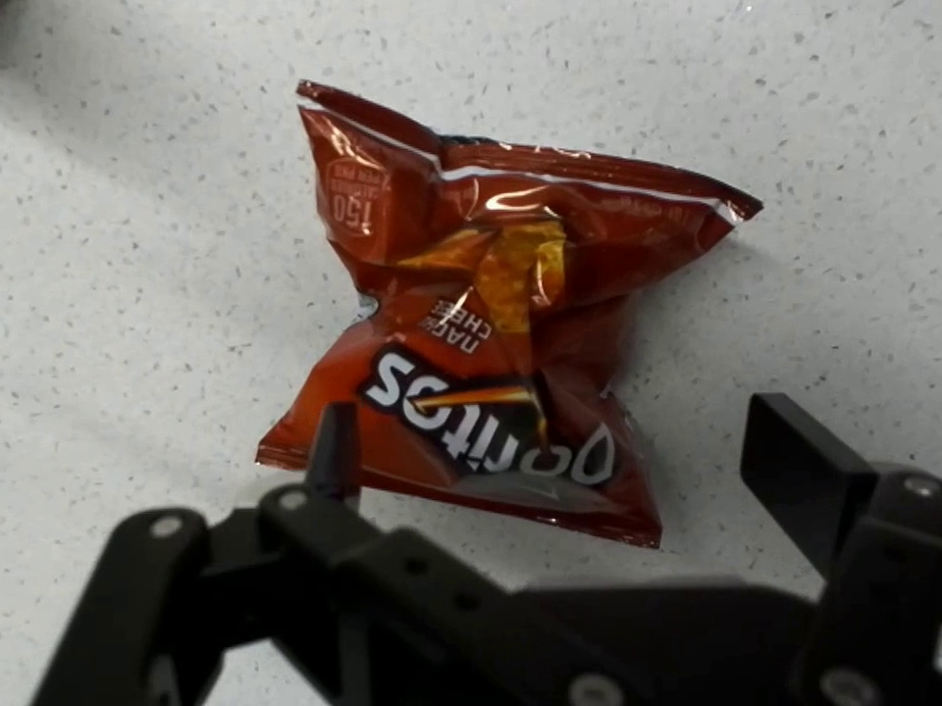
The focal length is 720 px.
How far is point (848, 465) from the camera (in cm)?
12.3
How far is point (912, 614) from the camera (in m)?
0.078
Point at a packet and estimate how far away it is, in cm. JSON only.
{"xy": [500, 238], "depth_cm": 18.2}
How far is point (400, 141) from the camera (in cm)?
19.5
